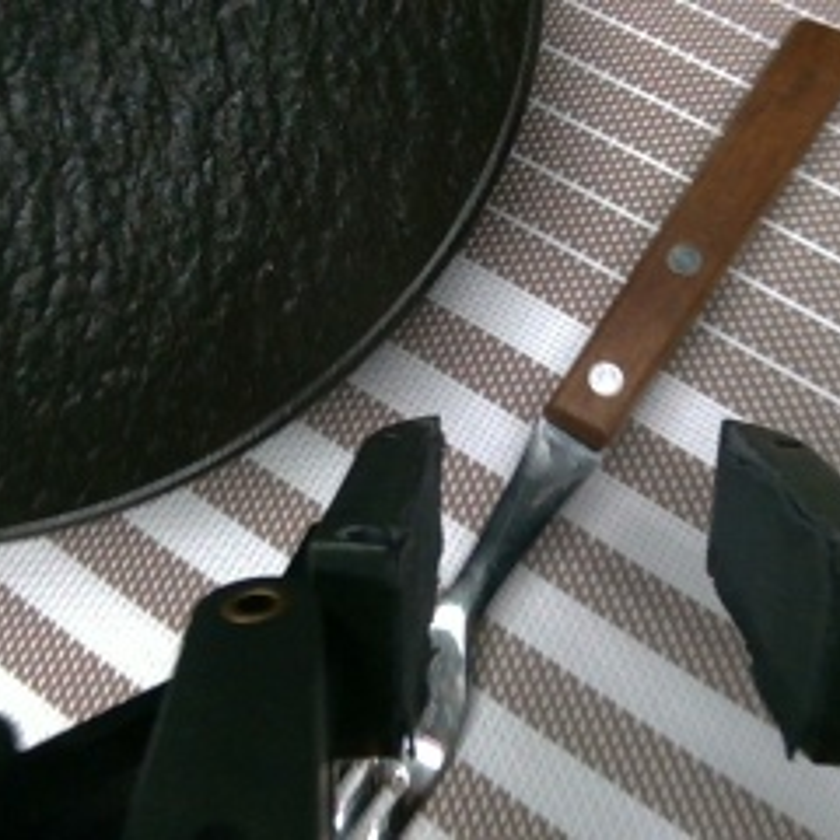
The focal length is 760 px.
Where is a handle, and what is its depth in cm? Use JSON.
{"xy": [799, 85], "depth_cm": 15.2}
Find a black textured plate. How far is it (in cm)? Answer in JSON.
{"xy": [120, 201], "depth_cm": 15.8}
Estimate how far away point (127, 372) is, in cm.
14.2
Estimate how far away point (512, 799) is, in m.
0.133
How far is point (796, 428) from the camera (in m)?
0.145
